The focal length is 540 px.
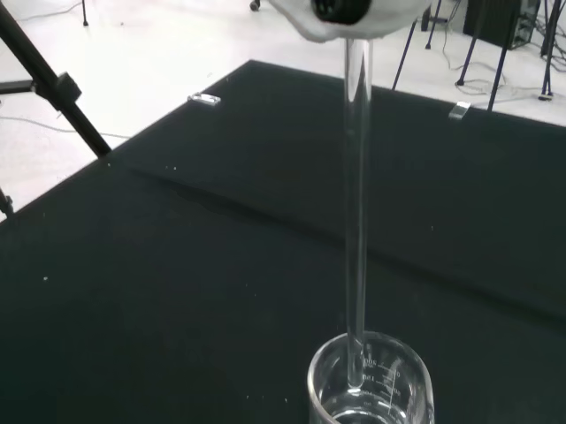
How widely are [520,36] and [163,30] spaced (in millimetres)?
1891

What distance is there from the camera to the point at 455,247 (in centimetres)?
51.9

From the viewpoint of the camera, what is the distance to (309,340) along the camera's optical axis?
437mm

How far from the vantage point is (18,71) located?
2.606 metres

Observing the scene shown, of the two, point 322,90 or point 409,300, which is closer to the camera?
point 409,300

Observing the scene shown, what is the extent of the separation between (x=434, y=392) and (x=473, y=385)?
0.100ft

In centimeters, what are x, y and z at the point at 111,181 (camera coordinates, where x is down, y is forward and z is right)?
(-3.6, 61.6, -19.7)

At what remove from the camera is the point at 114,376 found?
416mm

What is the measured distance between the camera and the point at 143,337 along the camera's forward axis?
1.455 ft

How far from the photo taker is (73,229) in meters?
0.551

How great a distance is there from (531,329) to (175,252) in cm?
32.0

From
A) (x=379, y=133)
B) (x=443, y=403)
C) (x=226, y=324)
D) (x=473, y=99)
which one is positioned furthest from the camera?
(x=473, y=99)

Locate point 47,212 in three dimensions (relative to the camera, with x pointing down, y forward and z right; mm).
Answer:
(0, 574, -251)

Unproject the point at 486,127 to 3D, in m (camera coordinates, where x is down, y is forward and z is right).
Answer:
(-0.109, 0.692, 0.256)

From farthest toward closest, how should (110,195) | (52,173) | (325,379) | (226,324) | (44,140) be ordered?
(44,140), (52,173), (110,195), (226,324), (325,379)

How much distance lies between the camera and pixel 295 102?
0.758 metres

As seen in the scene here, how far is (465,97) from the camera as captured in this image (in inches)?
91.03

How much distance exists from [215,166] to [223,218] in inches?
3.89

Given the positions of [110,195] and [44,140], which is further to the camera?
[44,140]

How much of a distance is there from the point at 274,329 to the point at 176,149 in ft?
1.004

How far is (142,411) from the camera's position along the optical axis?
0.392 m

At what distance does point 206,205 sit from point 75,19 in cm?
306.1

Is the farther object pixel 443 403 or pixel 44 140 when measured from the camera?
pixel 44 140
